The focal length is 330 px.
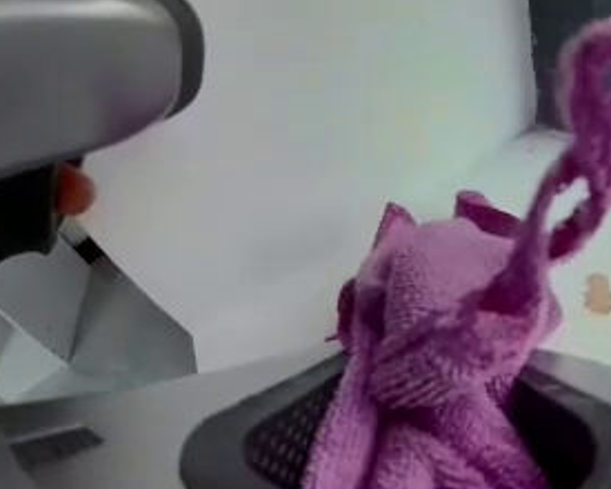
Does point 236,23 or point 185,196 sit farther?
point 185,196

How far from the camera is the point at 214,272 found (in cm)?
17.7

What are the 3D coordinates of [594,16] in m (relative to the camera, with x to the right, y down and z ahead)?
(0.129, -0.105, 0.093)

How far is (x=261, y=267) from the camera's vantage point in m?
0.182

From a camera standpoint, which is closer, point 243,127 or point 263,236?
point 243,127

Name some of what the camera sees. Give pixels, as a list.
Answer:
- cloth (427,470)

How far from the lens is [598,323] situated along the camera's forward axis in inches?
3.72

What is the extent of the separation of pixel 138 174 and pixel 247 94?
5.5cm

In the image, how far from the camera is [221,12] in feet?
0.366

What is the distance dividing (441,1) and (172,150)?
5.35 inches

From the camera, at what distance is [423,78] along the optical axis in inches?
5.59

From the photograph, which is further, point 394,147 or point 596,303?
point 394,147

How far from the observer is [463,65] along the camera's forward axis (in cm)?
14.1

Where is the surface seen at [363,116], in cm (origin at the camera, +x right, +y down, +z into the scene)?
(2.5, -5.9, 14.8)

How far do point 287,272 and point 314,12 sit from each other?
12.8cm

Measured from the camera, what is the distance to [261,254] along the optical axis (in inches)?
7.01

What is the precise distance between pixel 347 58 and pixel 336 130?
0.033m

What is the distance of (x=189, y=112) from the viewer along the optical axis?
13.1 centimetres
